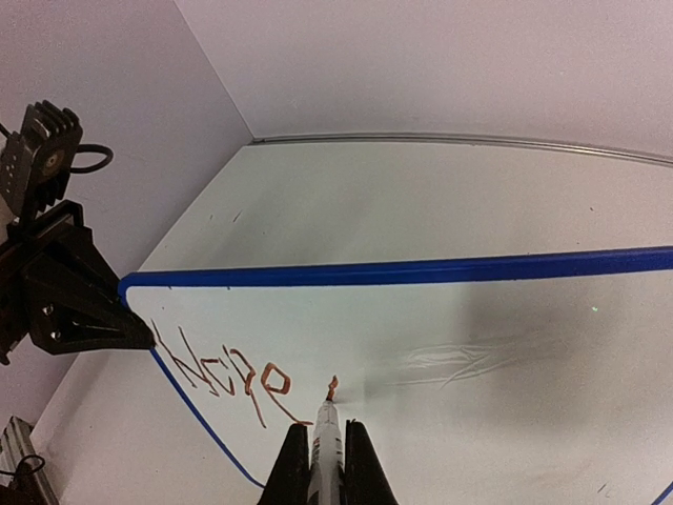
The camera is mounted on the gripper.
- viewer distance to the white marker at (327, 447) (inches): 3.2
- viewer distance to point (331, 363) (inches): 5.4
- viewer distance to the board at (494, 348) (inches): 4.3
- viewer distance to point (208, 383) (inches): 7.1
- viewer distance to point (537, 104) (inches): 16.0
